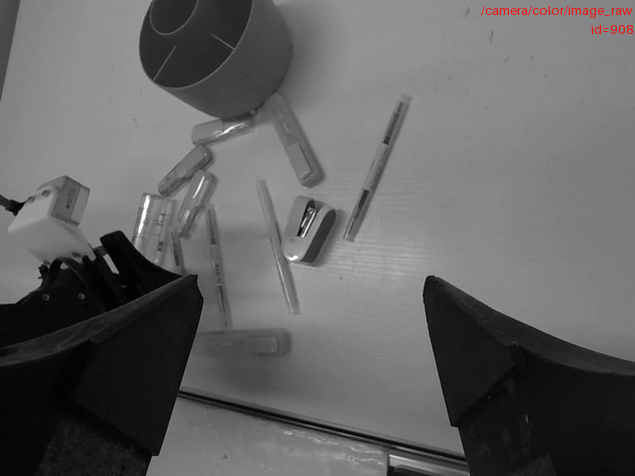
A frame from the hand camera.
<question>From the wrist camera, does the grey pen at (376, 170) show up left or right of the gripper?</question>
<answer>right</answer>
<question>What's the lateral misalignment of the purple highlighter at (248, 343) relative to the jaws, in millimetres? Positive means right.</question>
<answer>-75</answer>
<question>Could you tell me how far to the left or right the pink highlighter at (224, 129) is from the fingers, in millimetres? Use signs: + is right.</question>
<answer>-115</answer>
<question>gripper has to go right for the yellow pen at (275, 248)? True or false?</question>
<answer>False.</answer>
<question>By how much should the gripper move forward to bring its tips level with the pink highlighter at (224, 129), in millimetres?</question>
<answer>306</answer>
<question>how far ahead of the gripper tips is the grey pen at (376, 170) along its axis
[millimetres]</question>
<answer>210</answer>
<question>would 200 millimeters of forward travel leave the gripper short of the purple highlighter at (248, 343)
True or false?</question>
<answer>False.</answer>
